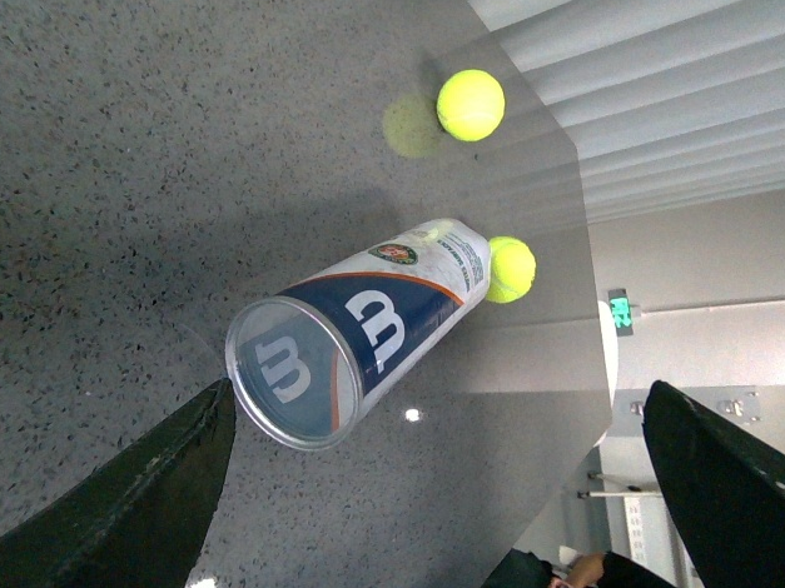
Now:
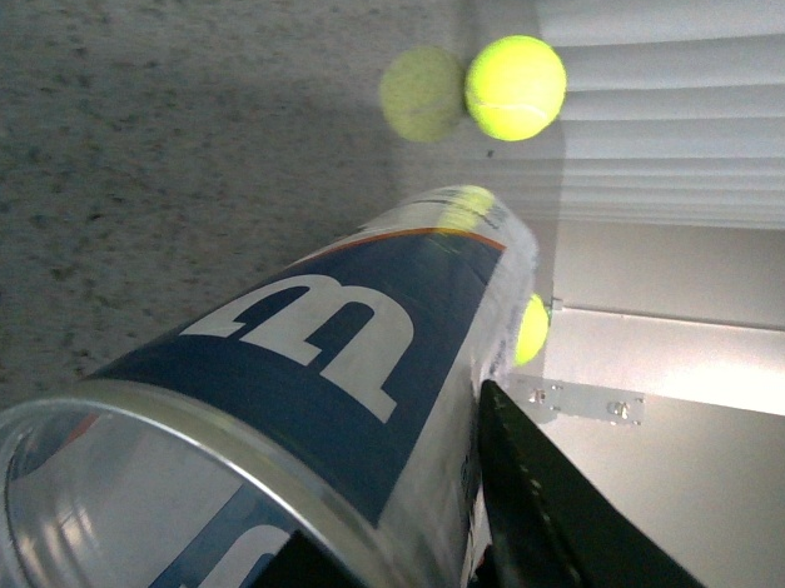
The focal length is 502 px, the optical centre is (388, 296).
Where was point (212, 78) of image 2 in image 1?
[279, 125]
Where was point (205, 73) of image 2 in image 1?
[276, 124]
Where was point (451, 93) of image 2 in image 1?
[429, 118]
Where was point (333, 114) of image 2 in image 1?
[342, 137]
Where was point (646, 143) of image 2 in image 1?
[647, 128]
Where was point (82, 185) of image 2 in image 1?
[240, 170]
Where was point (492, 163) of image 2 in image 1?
[481, 167]
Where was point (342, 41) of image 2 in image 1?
[340, 100]
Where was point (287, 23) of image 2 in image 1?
[308, 96]
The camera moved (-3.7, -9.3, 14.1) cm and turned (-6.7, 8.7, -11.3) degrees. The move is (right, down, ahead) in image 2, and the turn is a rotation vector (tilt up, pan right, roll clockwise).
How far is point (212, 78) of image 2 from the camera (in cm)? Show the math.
Same point in image 1: (279, 125)
Lens distortion: small
Without the rotation = (279, 125) rotated by (6.7, -8.7, 11.3) degrees = (234, 20)
Shift in y = 20 - 78 = -58 px
Pixels from centre = 20 - 296 = -276 px
Depth = (focal length * move down - pixels from centre * move ahead) / shift = (502 * (-9.3) - (-276) * 14.1) / (-58) = (-4668.6 - (-3891.6)) / (-58) = -777 / (-58) = 13.4 cm
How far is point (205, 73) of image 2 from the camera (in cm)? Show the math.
Same point in image 1: (276, 124)
Lens distortion: small
Without the rotation = (276, 124) rotated by (6.7, -8.7, 11.3) degrees = (231, 18)
Shift in y = 18 - 73 = -55 px
Pixels from centre = 18 - 296 = -278 px
Depth = (focal length * move down - pixels from centre * move ahead) / shift = (502 * (-9.3) - (-278) * 14.1) / (-55) = (-4668.6 - (-3919.8)) / (-55) = -748.8 / (-55) = 13.6 cm
